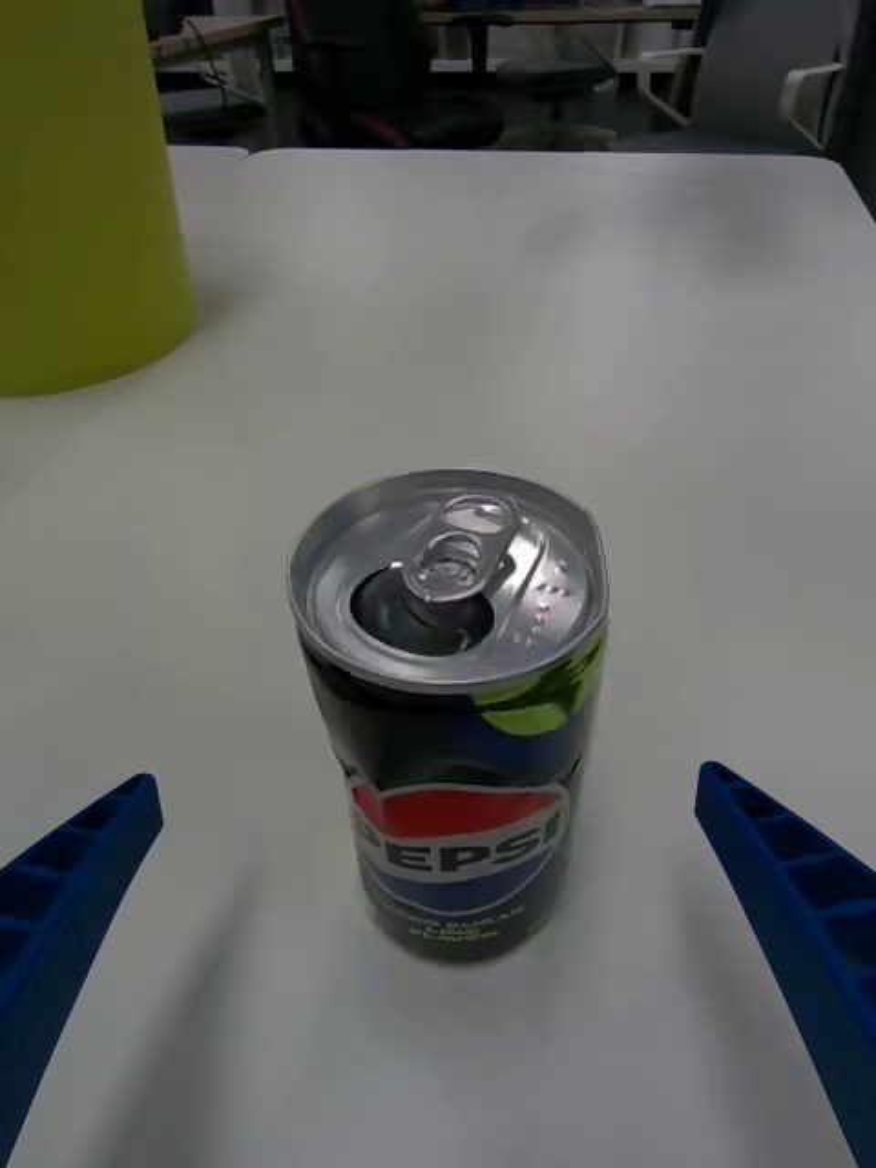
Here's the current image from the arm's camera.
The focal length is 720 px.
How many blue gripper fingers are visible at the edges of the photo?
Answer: There are two blue gripper fingers.
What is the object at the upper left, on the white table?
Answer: A yellow-green cylindrical object
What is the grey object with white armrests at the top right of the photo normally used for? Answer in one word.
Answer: Sitting
For a two-finger grasp, how wide is the can @ (455, 730)?
Answer: 4.7 cm
Camera-to-can @ (455, 730) range?
Answer: 10.5 cm
